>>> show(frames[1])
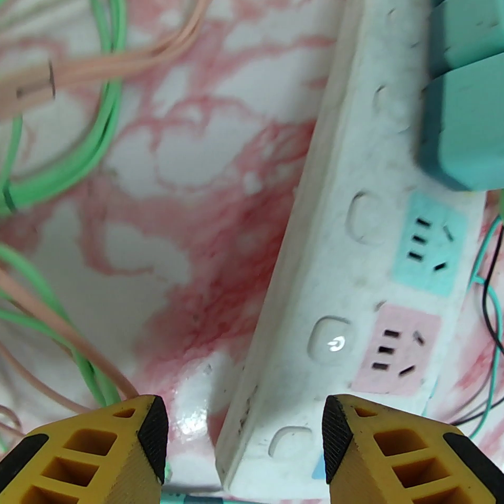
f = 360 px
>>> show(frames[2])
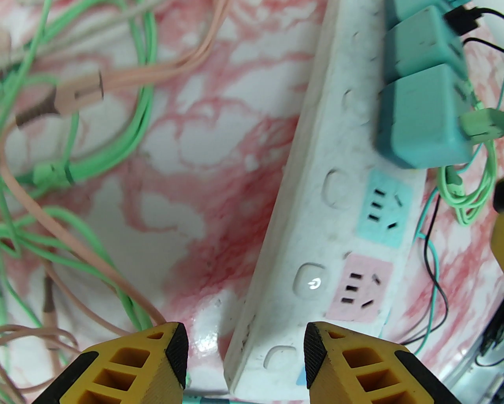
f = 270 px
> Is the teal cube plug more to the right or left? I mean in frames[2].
right
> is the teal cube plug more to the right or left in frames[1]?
right
